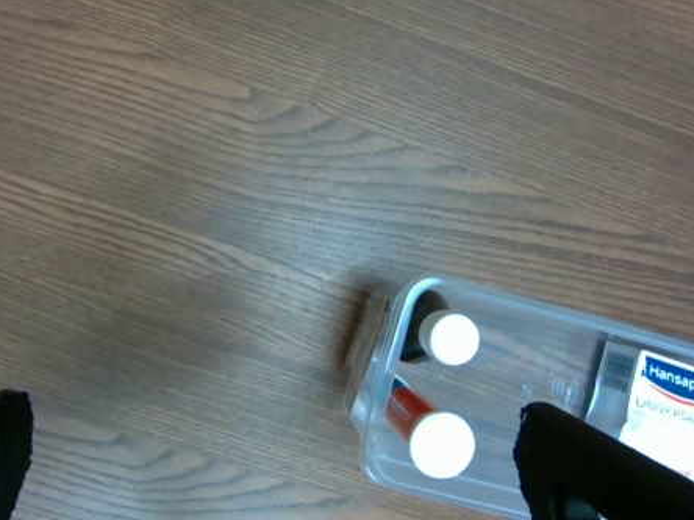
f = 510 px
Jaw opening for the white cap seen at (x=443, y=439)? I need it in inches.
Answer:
The white cap seen at (x=443, y=439) is approximately 1.3 inches in width.
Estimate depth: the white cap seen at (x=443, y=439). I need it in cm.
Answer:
The depth of the white cap seen at (x=443, y=439) is 26.4 centimeters.
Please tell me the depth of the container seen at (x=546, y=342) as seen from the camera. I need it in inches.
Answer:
The container seen at (x=546, y=342) appears at a camera distance of 16.5 inches.
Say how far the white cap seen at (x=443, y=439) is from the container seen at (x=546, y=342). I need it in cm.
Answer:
The straight-line distance between the white cap seen at (x=443, y=439) and the container seen at (x=546, y=342) is 20.9 centimeters.
